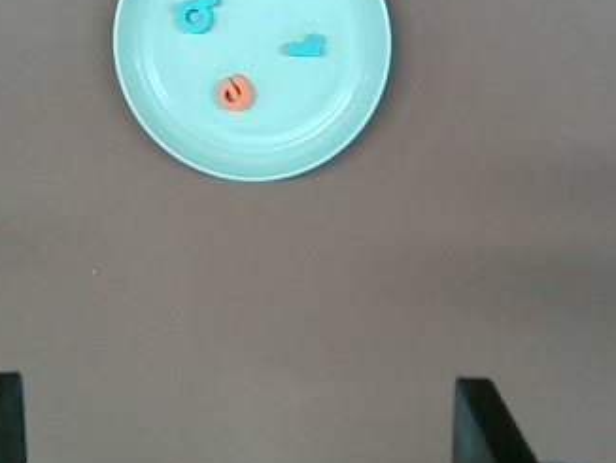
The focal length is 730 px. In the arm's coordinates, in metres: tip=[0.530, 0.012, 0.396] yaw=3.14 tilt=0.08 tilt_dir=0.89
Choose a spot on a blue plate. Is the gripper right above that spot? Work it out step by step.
Blue plate: pixel (299, 19)
Where the gripper would land: (299, 115)
Error right in the picture: about 0.000 m
Error up in the picture: about 0.071 m
Picture right, in the arm's axes = (cos(yaw), sin(yaw)) = (cos(3.14), sin(3.14)) = (-1.000, 0.002)
Picture up, in the arm's axes = (-sin(yaw), cos(yaw)) = (-0.002, -1.000)
Move = error right * picture right + error up * picture up = 0.000 * (-1.000, 0.002) + 0.071 * (-0.002, -1.000) = (0.000, -0.071) m
Goal = tip + move = (0.530, 0.012) + (0.000, -0.071) = (0.530, -0.059) m
Length of the move = sqrt(0.000^2 + (-0.071)^2) = 0.071 m
Lined up (within 0.02 m)? 0.071 >= 0.02, so no
